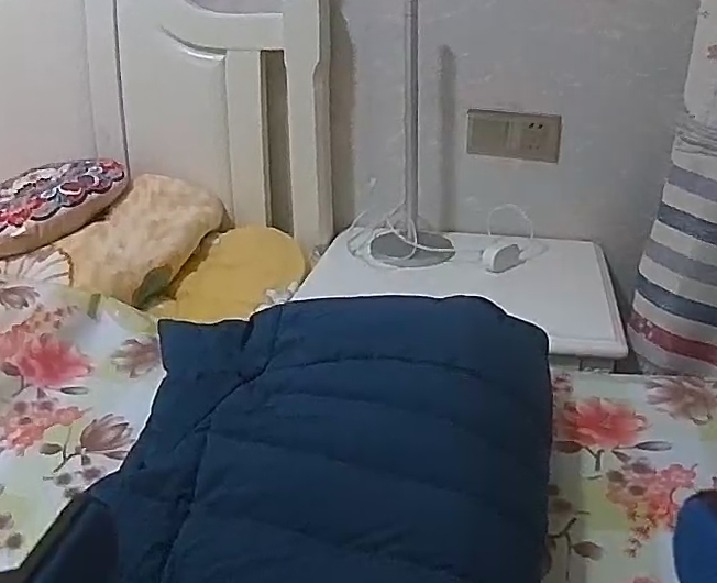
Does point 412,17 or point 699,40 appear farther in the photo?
point 412,17

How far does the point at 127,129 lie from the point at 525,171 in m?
0.799

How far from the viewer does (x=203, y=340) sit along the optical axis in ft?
1.526

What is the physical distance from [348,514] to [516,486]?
0.105 m

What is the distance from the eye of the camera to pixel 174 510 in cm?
34.1

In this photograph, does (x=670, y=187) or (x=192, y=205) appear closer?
(x=670, y=187)

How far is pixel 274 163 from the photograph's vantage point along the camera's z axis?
129.2 cm

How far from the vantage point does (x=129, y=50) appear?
124.1 cm

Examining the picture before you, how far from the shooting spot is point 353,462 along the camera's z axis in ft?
1.180

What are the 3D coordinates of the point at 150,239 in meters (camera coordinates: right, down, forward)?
(-0.354, -0.089, 1.120)

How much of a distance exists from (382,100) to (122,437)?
857 millimetres

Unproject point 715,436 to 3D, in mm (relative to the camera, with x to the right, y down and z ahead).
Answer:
(294, 119, 499)

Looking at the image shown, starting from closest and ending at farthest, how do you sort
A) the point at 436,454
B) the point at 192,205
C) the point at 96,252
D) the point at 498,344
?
the point at 436,454 < the point at 498,344 < the point at 96,252 < the point at 192,205

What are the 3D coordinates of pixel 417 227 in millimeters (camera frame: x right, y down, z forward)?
(107, -118, 1244)

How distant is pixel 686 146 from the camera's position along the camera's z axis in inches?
34.20

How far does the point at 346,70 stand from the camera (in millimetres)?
1203

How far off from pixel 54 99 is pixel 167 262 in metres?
0.536

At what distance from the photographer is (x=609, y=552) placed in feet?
1.316

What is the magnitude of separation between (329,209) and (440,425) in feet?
3.112

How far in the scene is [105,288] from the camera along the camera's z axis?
1.003 m

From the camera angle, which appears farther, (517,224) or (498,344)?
(517,224)

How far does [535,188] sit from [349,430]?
0.936 meters

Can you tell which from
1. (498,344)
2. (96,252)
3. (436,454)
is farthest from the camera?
(96,252)
